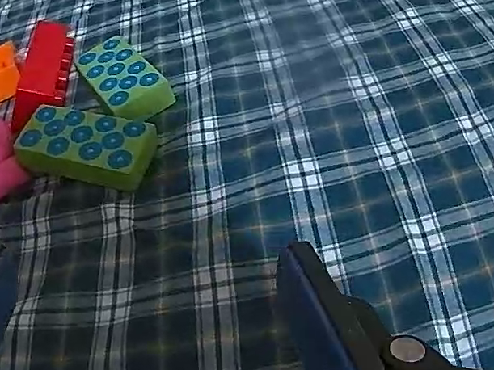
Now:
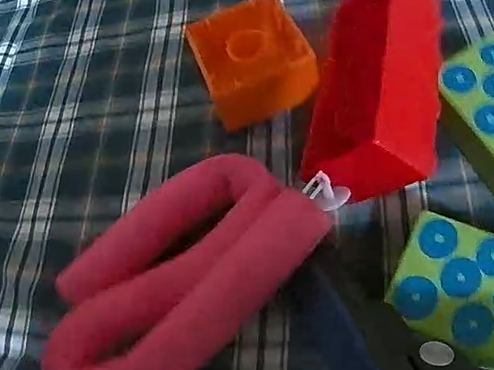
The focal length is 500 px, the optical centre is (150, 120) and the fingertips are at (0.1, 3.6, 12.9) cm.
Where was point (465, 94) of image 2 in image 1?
[87, 64]
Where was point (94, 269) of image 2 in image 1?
out of view
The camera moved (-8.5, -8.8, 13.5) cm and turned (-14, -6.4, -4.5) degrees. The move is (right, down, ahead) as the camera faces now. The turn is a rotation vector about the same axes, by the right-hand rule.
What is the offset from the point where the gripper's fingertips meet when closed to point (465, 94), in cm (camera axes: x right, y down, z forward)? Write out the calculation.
Match in image 1: (87, 64)
Lens distortion: too large to triangulate
Depth by eye: about 11.6 cm
Right of the camera: about 8.5 cm
Down from the camera: about -0.7 cm
Offset = (right, down, depth) - fingertips = (8.5, -0.7, 11.6) - (0.1, 3.6, 12.9) = (8.4, -4.3, -1.3) cm
Between the fingers? no
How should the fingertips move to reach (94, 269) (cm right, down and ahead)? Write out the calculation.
Match in image 1: out of view, so can't triangulate
Depth by eye: about 12.3 cm
Right of the camera = (x - centre x) * depth / focal length = (94 - 150) * 12.3 / 500 = -1.4 cm
Down from the camera = (y - centre y) * depth / focal length = (269 - 120) * 12.3 / 500 = 3.7 cm
Offset = (right, down, depth) - fingertips = (-1.4, 3.7, 12.3) - (0.1, 3.6, 12.9) = (-1.5, 0.1, -0.6) cm
Between the fingers? yes
